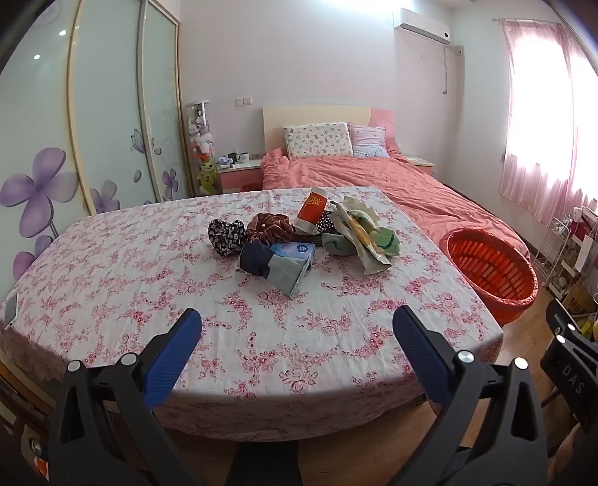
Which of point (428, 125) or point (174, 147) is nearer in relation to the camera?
point (174, 147)

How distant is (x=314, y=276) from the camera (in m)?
0.32

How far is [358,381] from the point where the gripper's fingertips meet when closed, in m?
0.12

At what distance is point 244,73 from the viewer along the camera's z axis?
1754mm

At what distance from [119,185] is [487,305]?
1.49 metres

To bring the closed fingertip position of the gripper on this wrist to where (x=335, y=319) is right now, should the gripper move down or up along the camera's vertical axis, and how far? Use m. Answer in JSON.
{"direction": "down", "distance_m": 0.050}

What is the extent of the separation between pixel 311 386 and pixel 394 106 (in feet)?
8.63

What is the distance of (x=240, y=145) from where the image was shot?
6.744ft

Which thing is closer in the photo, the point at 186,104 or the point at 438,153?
the point at 186,104

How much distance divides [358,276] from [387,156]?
1.89 metres

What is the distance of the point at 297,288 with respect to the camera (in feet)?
0.96

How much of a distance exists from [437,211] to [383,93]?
1725 mm

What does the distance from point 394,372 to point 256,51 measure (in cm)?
256.2

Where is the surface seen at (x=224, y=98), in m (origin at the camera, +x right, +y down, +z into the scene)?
(-0.720, -1.442, 1.858)

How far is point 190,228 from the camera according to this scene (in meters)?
0.43

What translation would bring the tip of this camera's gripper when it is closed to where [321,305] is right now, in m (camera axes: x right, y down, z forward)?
(0.028, 0.037, 0.139)

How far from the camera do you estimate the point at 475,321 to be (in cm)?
23.6

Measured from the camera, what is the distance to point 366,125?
1.90m

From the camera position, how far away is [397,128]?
6.876 feet

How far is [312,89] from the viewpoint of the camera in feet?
6.25

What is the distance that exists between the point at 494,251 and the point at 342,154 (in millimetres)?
1600

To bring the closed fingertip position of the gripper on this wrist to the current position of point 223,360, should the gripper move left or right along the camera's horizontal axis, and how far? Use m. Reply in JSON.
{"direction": "left", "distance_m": 0.076}

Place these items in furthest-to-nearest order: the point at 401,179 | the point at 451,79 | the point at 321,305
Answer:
the point at 451,79 → the point at 401,179 → the point at 321,305

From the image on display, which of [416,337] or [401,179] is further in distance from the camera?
[401,179]

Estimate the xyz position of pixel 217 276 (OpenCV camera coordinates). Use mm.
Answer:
(-111, 43, 306)

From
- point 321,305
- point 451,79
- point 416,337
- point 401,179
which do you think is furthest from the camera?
point 451,79

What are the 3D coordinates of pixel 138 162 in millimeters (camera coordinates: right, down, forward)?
(-980, -510, 1109)
